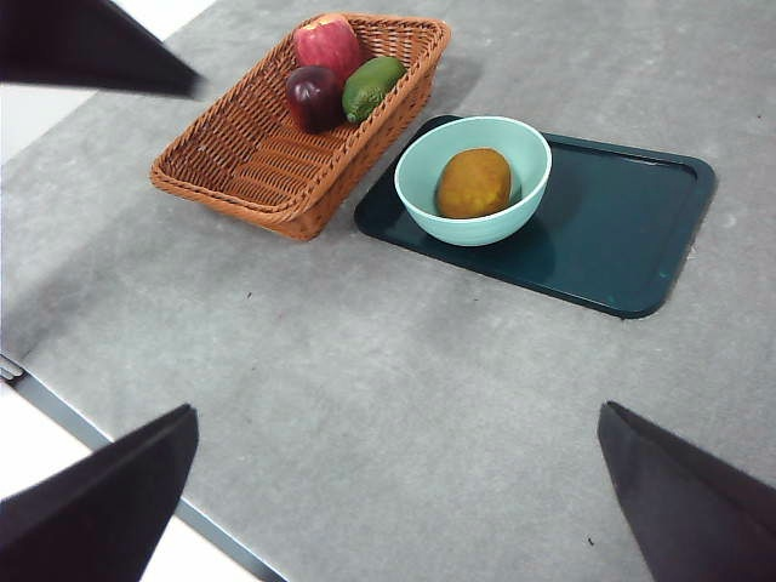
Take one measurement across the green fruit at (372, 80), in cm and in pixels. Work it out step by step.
Actual size ≈ 7.2 cm
Edges: (344, 112), (393, 58)
Size in pixels = √((393 − 344)² + (112 − 58)²) = 73 px
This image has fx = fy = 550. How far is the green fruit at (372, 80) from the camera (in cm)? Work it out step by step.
Distance from the camera = focal length × actual size ÷ size in pixels = 550 × 7.2 ÷ 73 = 54.2 cm
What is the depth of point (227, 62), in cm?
73.8
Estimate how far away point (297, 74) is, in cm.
53.7
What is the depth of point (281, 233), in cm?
48.6
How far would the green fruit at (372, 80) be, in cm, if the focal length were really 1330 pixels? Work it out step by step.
Distance from the camera = focal length × actual size ÷ size in pixels = 1330 × 7.2 ÷ 73 = 131.2 cm
